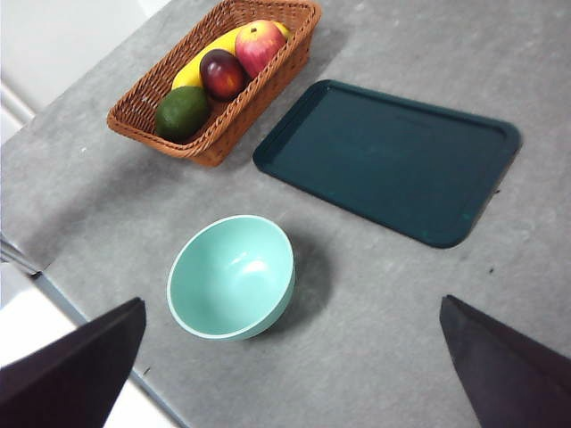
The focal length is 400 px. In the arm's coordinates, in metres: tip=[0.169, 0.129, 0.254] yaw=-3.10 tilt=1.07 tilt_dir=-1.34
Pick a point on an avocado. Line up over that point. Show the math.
Avocado: at (183, 111)
Going straight down, the gripper lands: below the image
Offset right in the image ≈ -0.201 m
Offset up in the image ≈ 0.370 m
Image right, in the arm's axes = (cos(yaw), sin(yaw)) = (cos(-3.10), sin(-3.10)) = (-0.999, -0.042)
Image up, in the arm's axes = (-sin(yaw), cos(yaw)) = (0.042, -0.999)
Move = offset right * image right + offset up * image up = -0.201 * (-0.999, -0.042) + 0.370 * (0.042, -0.999) = (0.216, -0.361) m
New position = tip + move = (0.169, 0.129) + (0.216, -0.361) = (0.385, -0.232) m
Distance to move = sqrt(0.216^2 + (-0.361)^2) = 0.421 m
Lined up before moving (within 0.02 m)? 0.421 >= 0.02, so no
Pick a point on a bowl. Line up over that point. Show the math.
Bowl: at (232, 276)
Going straight down, the gripper lands: below the image
Offset right in the image ≈ -0.136 m
Offset up in the image ≈ 0.150 m
Image right, in the arm's axes = (cos(yaw), sin(yaw)) = (cos(-3.10), sin(-3.10)) = (-0.999, -0.042)
Image up, in the arm's axes = (-sin(yaw), cos(yaw)) = (0.042, -0.999)
Move = offset right * image right + offset up * image up = -0.136 * (-0.999, -0.042) + 0.150 * (0.042, -0.999) = (0.142, -0.144) m
New position = tip + move = (0.169, 0.129) + (0.142, -0.144) = (0.311, -0.015) m
Distance to move = sqrt(0.142^2 + (-0.144)^2) = 0.202 m
Lined up before moving (within 0.02 m)? 0.202 >= 0.02, so no
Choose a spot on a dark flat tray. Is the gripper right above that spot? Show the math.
Dark flat tray: at (393, 156)
Going straight down, the gripper lands: below the image
Offset right in the image ≈ 0.043 m
Offset up in the image ≈ 0.274 m
Image right, in the arm's axes = (cos(yaw), sin(yaw)) = (cos(-3.10), sin(-3.10)) = (-0.999, -0.042)
Image up, in the arm's axes = (-sin(yaw), cos(yaw)) = (0.042, -0.999)
Move = offset right * image right + offset up * image up = 0.043 * (-0.999, -0.042) + 0.274 * (0.042, -0.999) = (-0.031, -0.276) m
New position = tip + move = (0.169, 0.129) + (-0.031, -0.276) = (0.138, -0.147) m
Distance to move = sqrt((-0.031)^2 + (-0.276)^2) = 0.278 m
Lined up (within 0.02 m)? 0.278 >= 0.02, so no
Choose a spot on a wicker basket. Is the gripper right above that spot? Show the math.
Wicker basket: at (213, 152)
Going straight down, the gripper lands: below the image
Offset right in the image ≈ -0.165 m
Offset up in the image ≈ 0.313 m
Image right, in the arm's axes = (cos(yaw), sin(yaw)) = (cos(-3.10), sin(-3.10)) = (-0.999, -0.042)
Image up, in the arm's axes = (-sin(yaw), cos(yaw)) = (0.042, -0.999)
Move = offset right * image right + offset up * image up = -0.165 * (-0.999, -0.042) + 0.313 * (0.042, -0.999) = (0.178, -0.306) m
New position = tip + move = (0.169, 0.129) + (0.178, -0.306) = (0.347, -0.177) m
Distance to move = sqrt(0.178^2 + (-0.306)^2) = 0.354 m
Lined up (within 0.02 m)? 0.354 >= 0.02, so no
